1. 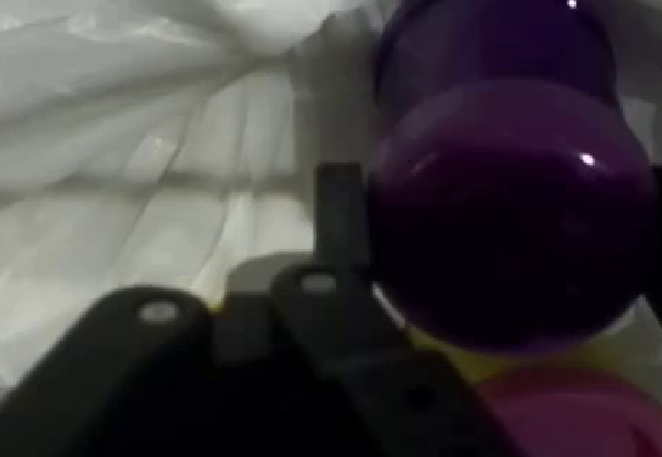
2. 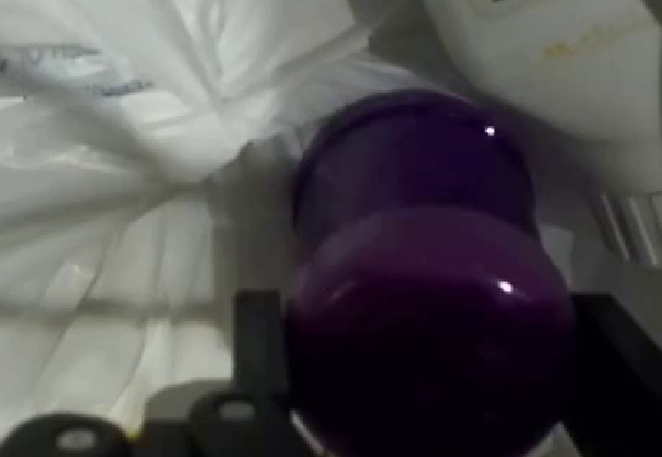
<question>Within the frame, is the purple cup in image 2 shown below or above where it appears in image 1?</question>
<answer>Below.</answer>
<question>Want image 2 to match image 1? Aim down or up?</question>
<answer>Down.</answer>
